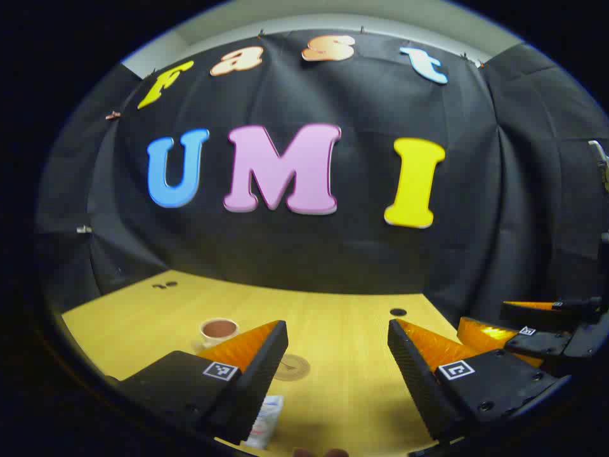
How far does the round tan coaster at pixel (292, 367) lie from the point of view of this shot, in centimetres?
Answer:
30.9 cm.
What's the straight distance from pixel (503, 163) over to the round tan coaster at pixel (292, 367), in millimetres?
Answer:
975 mm.
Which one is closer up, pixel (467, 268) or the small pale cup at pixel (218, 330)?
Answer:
The small pale cup at pixel (218, 330).
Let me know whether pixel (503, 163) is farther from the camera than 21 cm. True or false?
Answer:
True.
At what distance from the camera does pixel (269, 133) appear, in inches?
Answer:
23.1 in.
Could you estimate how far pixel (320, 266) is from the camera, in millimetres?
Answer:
649 mm.
